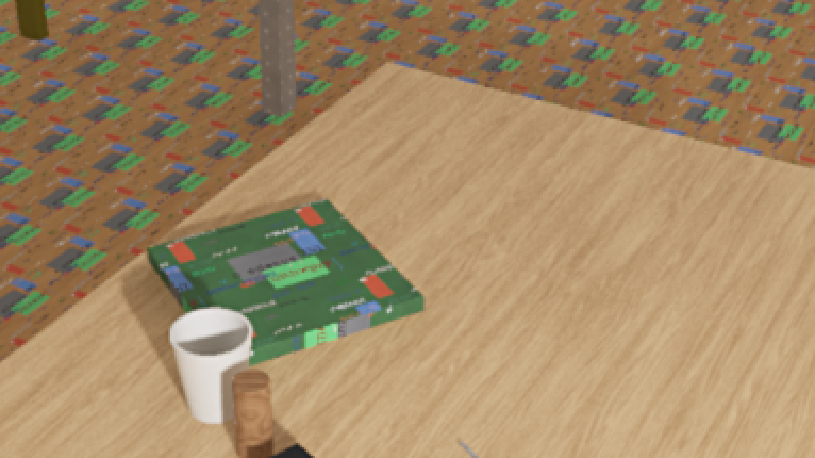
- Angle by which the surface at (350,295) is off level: 0°
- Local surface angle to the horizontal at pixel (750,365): 0°
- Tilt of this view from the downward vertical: 57°
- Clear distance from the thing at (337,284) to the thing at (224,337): 2.0 centimeters
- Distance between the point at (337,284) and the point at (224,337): 18.6 centimeters
